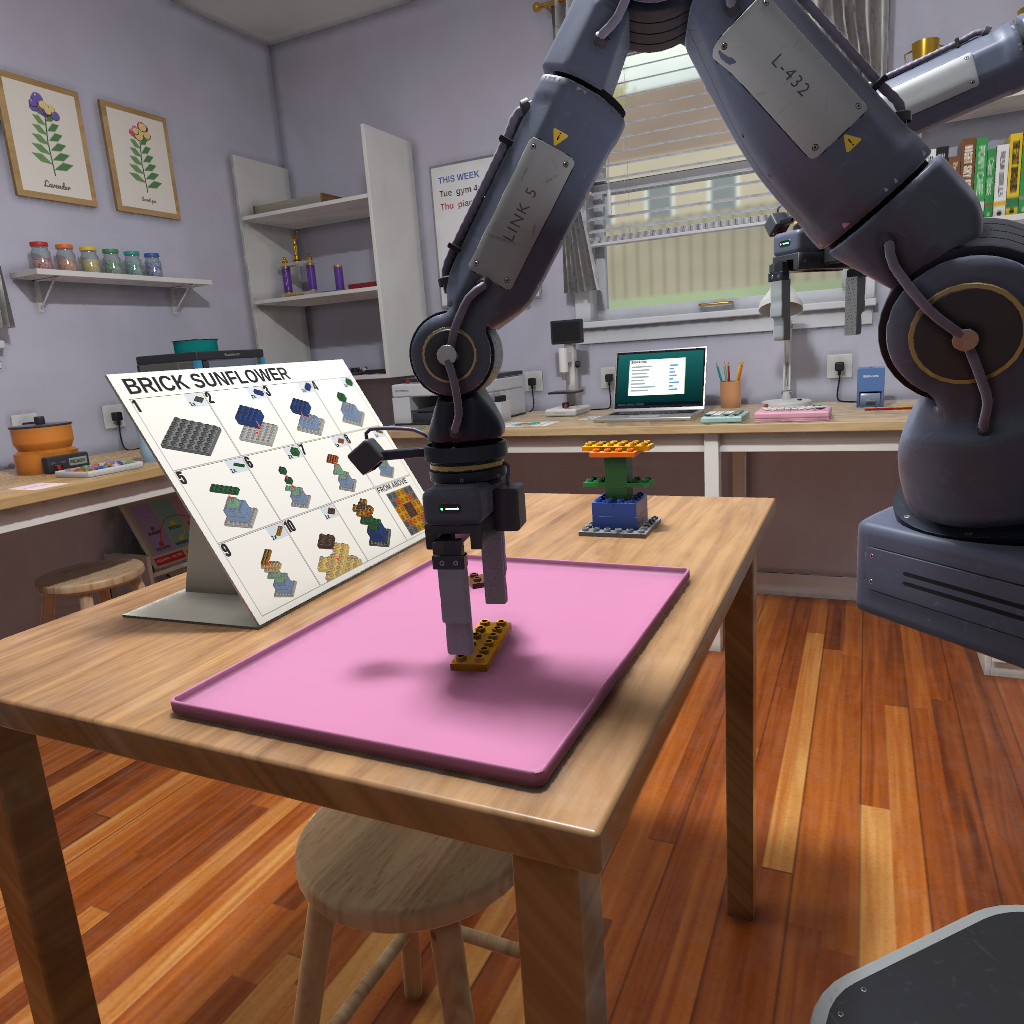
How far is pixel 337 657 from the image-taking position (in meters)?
0.663

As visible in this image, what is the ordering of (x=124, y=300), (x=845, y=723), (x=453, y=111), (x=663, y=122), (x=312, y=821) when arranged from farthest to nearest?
(x=663, y=122) > (x=453, y=111) > (x=124, y=300) > (x=845, y=723) > (x=312, y=821)

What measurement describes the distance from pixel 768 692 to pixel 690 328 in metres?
1.401

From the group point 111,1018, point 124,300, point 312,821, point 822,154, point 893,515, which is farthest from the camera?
point 124,300

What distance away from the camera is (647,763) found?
49.7cm

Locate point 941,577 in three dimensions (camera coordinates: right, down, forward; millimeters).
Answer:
(323, 49, 556)

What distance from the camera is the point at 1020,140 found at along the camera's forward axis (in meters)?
2.158

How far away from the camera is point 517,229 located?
54.6cm

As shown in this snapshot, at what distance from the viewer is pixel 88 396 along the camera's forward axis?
2610 mm

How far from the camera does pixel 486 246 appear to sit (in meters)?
0.551

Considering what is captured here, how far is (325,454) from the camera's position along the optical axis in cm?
98.3

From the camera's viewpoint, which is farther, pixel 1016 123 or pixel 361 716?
pixel 1016 123

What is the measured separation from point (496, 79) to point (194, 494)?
2.763 m

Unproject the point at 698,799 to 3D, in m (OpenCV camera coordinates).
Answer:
(0.418, 0.645, 1.662)

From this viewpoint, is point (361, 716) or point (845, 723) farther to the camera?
point (845, 723)

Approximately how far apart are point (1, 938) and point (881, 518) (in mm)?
1683

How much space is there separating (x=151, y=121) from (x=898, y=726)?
322.2 cm

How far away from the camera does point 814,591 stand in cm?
284.5

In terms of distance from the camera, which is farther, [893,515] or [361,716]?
[893,515]

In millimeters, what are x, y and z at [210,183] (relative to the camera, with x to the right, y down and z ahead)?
(-1247, -1359, 3065)

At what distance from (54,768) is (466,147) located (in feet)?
8.682

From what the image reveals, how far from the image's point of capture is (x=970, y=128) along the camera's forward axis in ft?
7.677

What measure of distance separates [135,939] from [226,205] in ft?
9.161
